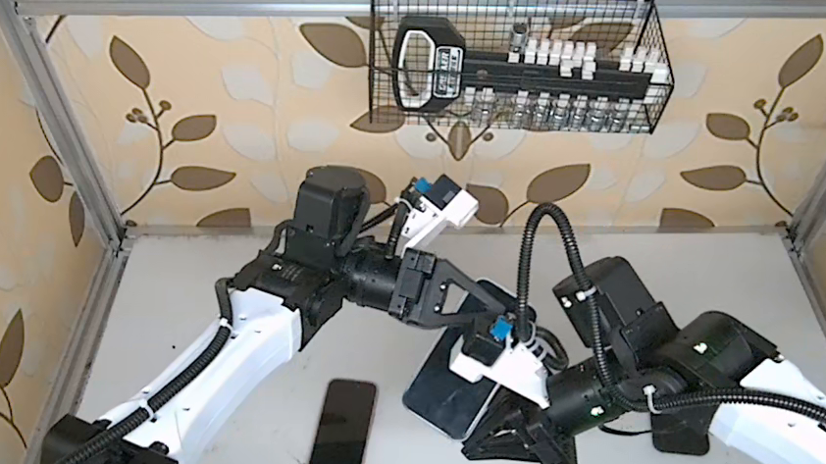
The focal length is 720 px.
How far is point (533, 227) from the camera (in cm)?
59.8
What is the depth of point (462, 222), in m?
0.705
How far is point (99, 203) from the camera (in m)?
1.198
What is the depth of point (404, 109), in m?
0.891
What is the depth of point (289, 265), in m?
0.654
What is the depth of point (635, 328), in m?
0.576
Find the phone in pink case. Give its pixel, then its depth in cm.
(341, 439), 96.9 cm
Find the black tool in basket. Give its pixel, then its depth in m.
(434, 71), 0.853 m
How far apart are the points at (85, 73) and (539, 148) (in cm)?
68.3
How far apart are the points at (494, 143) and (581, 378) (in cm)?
59.5
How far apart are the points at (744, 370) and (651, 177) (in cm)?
72.9
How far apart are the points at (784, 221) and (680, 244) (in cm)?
19.8
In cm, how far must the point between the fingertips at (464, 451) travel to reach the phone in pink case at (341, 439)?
31.3
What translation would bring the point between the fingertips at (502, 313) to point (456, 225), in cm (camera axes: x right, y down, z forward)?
-4.3, -8.6, 1.6
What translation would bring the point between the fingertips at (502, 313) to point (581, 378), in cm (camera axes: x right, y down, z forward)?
5.9, 5.5, -6.9
